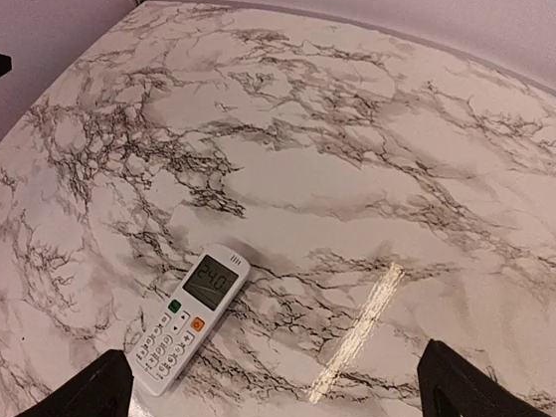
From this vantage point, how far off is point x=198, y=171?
About 36.1cm
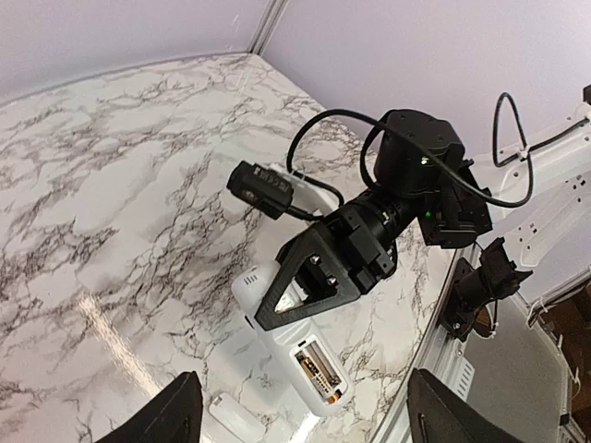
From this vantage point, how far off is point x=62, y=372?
About 20.9cm
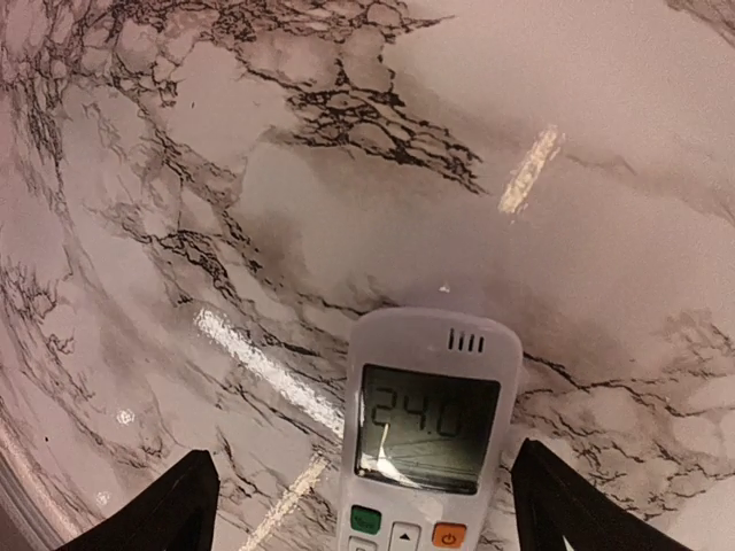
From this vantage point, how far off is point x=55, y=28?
About 16.6cm
